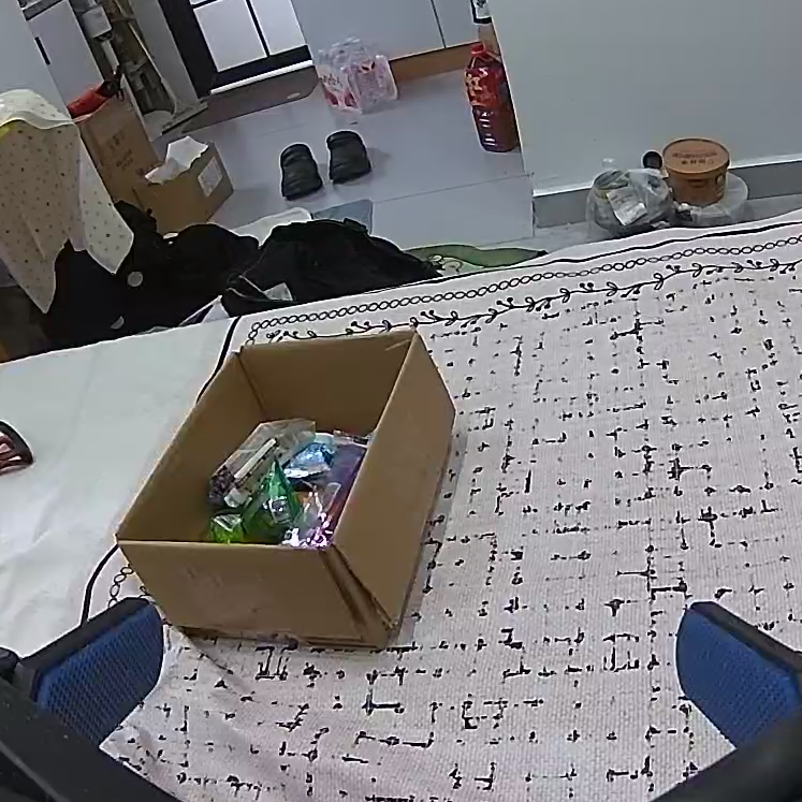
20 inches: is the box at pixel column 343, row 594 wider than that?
no
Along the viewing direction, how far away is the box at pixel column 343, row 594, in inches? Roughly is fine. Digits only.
17
